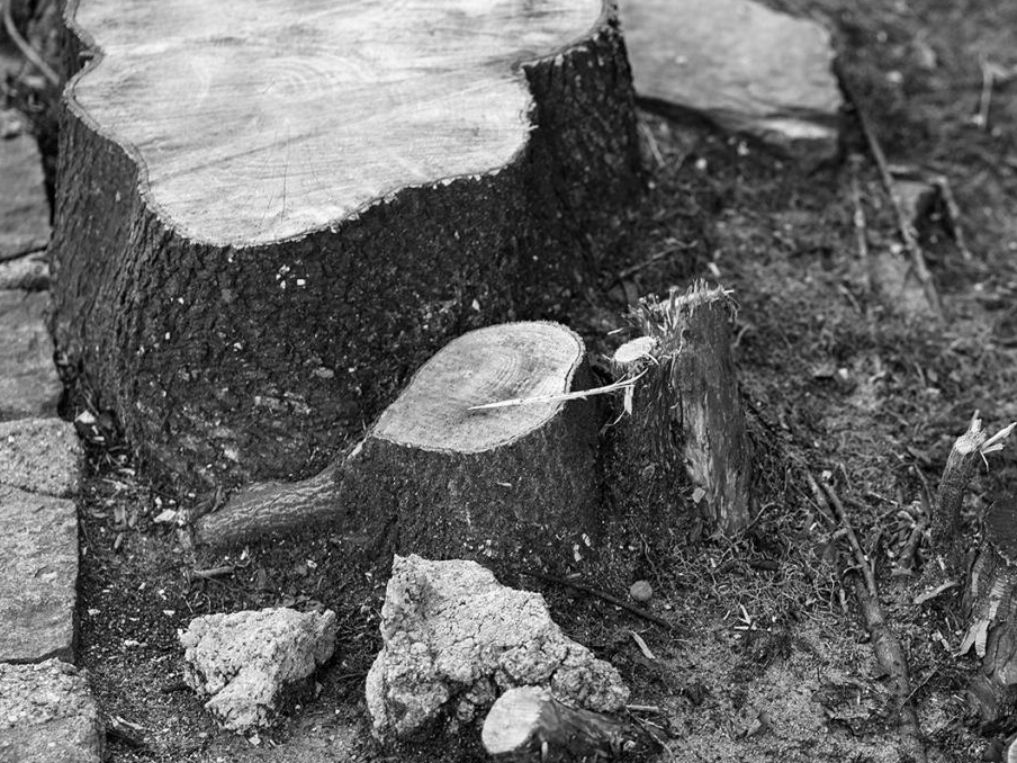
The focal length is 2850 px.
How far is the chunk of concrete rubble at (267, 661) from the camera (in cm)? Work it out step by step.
Opposite edges: (178, 638), (336, 638)
True size ≈ 18.0 cm
Size in the image = 336 - 178 = 158 px
Depth = focal length × true size / size in the image = 2850 × 18.0 / 158 = 324.7 cm
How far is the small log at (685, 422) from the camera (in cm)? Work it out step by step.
Opposite edges: (656, 298), (656, 565)
True size ≈ 32.1 cm
Size in the image = 565 - 298 = 267 px
Depth = focal length × true size / size in the image = 2850 × 32.1 / 267 = 342.6 cm
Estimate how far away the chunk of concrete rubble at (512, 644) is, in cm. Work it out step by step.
Opposite edges: (365, 689), (629, 691)
True size ≈ 29.6 cm
Size in the image = √((629 - 365)² + (691 - 689)²) = 264 px
Depth = focal length × true size / size in the image = 2850 × 29.6 / 264 = 319.5 cm
